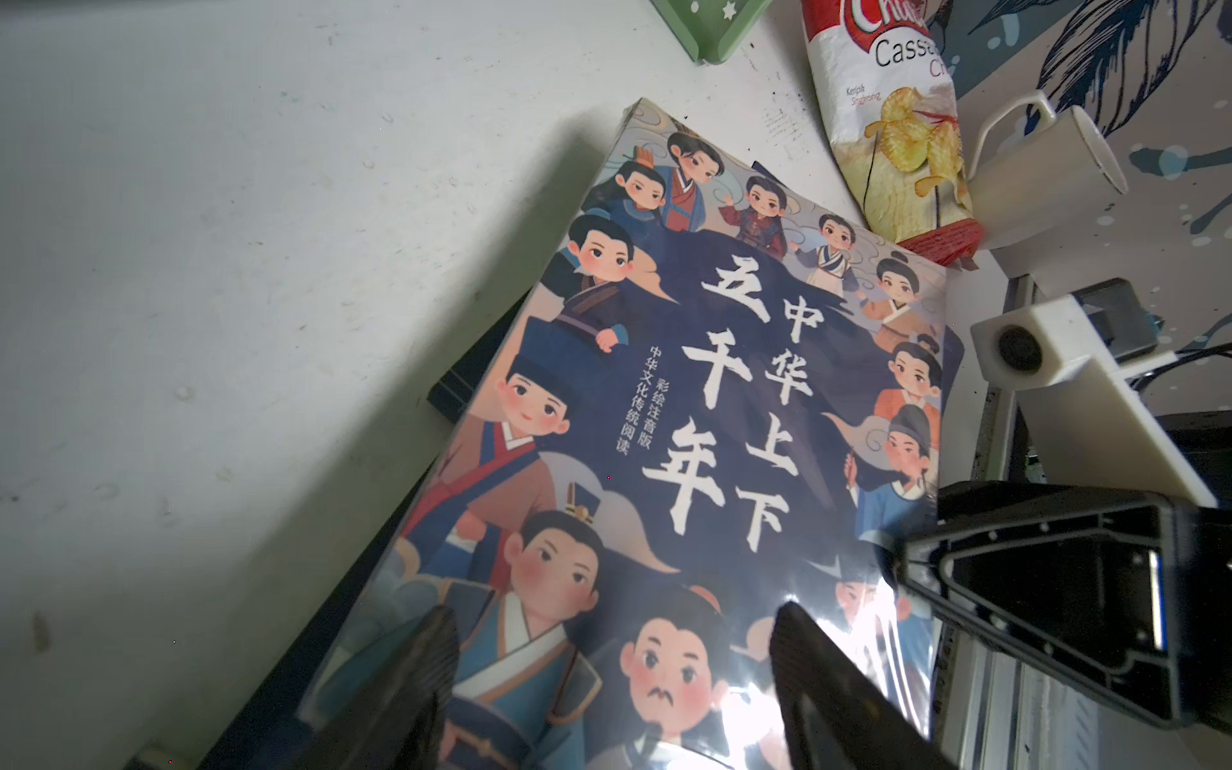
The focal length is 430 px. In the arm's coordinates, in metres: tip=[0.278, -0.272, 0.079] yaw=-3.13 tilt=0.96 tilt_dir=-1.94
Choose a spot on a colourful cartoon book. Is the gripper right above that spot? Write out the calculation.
Colourful cartoon book: at (682, 471)
Where the gripper would land: (566, 617)
Error right in the picture ≈ 0.035 m
Error up in the picture ≈ 0.037 m
Picture right, in the arm's axes = (cos(yaw), sin(yaw)) = (cos(-3.13), sin(-3.13)) = (-1.000, -0.012)
Picture up, in the arm's axes = (-sin(yaw), cos(yaw)) = (0.012, -1.000)
Move = error right * picture right + error up * picture up = 0.035 * (-1.000, -0.012) + 0.037 * (0.012, -1.000) = (-0.035, -0.037) m
Goal = tip + move = (0.278, -0.272) + (-0.035, -0.037) = (0.243, -0.309) m
Distance to move = sqrt((-0.035)^2 + (-0.037)^2) = 0.051 m
Lined up (within 0.02 m)? 0.051 >= 0.02, so no
